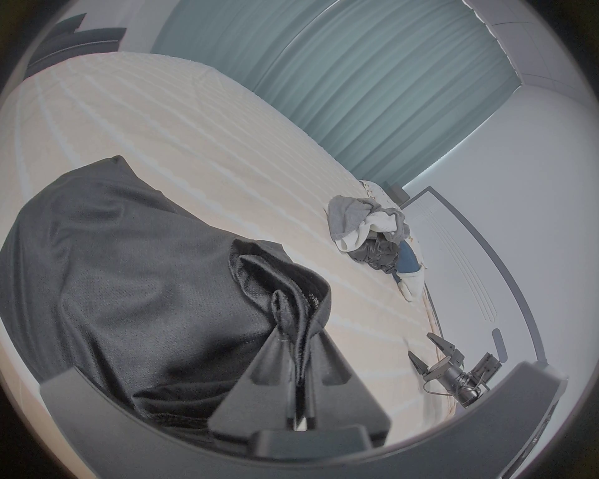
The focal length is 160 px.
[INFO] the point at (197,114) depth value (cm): 28.3
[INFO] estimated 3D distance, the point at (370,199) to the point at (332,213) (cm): 13.7
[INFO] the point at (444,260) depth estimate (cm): 74.1
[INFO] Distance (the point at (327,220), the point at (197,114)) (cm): 41.1
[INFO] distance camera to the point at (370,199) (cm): 43.4
